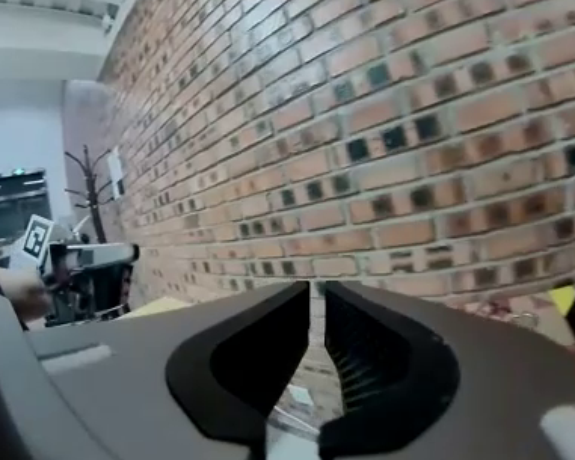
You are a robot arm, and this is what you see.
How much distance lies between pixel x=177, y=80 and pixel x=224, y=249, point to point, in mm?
631 millimeters

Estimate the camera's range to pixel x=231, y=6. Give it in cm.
45.5 centimeters

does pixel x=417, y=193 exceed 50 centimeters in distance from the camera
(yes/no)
no

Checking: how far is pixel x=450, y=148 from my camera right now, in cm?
30.7 centimeters

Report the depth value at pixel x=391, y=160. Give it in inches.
14.7 inches

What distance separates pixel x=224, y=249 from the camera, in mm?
775 millimeters

